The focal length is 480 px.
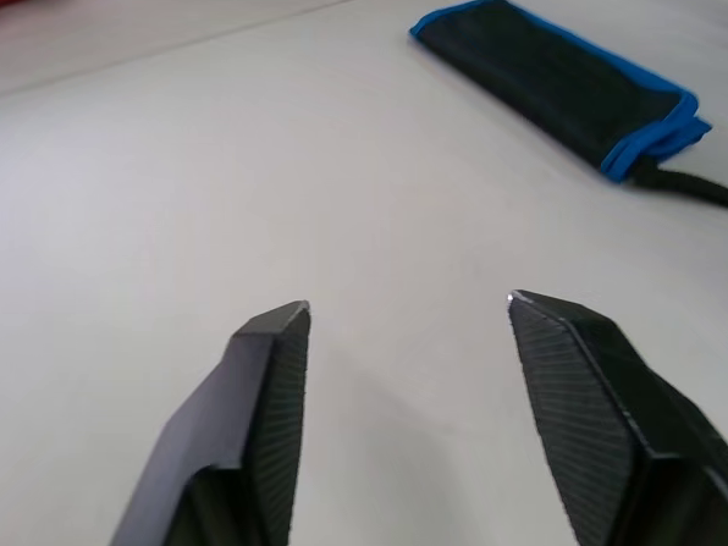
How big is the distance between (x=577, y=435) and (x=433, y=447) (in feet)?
0.151

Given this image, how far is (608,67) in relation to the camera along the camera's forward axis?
0.906ft

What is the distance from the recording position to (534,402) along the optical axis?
0.087 meters

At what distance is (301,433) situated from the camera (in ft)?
0.259

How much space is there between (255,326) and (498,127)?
0.234 m

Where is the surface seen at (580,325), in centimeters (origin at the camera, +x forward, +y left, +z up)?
(7.3, -3.3, -0.8)

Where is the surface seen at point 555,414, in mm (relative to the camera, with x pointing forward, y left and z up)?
(77, -31, -23)

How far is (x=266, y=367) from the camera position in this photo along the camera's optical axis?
6.7 centimetres

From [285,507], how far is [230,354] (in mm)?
23

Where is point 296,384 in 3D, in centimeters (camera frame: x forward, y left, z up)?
(7.8, 1.1, -1.8)

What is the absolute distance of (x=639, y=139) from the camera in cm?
23.2

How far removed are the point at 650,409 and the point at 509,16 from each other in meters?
0.330

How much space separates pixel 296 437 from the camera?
76mm

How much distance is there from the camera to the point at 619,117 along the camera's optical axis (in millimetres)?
247

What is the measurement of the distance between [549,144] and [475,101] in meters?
0.054

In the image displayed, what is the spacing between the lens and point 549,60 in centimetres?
28.8

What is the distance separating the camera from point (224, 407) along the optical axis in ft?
0.203

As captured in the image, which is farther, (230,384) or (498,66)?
(498,66)

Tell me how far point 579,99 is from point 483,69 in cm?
6.2
